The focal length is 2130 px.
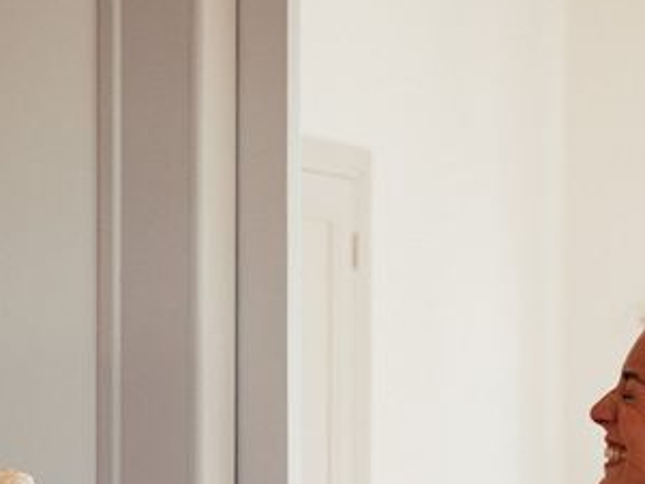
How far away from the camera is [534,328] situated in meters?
6.11

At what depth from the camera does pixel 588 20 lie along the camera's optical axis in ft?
20.4

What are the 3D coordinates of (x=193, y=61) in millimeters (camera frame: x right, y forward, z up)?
(-170, 2820, 239)

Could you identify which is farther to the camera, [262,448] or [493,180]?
[493,180]

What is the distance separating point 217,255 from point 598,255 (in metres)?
3.46

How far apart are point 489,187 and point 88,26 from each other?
9.97 feet

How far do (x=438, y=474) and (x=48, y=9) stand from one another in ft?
9.24

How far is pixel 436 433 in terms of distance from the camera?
18.0 ft

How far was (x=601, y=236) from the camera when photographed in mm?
6172

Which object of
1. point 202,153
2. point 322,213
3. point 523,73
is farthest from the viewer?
point 523,73

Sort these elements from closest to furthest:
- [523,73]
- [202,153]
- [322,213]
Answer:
[202,153]
[322,213]
[523,73]

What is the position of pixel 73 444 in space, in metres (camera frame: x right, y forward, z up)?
(-0.34, 2.89, -0.27)

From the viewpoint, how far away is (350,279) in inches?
203

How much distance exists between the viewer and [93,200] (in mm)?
2893

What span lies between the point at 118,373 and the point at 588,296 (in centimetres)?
352

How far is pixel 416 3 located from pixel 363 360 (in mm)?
946

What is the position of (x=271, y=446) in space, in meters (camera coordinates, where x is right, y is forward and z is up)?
(-0.07, 2.84, -0.27)

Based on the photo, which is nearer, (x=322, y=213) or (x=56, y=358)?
(x=56, y=358)

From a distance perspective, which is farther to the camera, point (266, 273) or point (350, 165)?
point (350, 165)

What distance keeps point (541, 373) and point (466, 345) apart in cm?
53

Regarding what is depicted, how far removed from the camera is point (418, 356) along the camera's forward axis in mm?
5414

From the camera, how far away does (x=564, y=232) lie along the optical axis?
6253mm

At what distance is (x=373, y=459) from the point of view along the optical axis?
16.9 ft
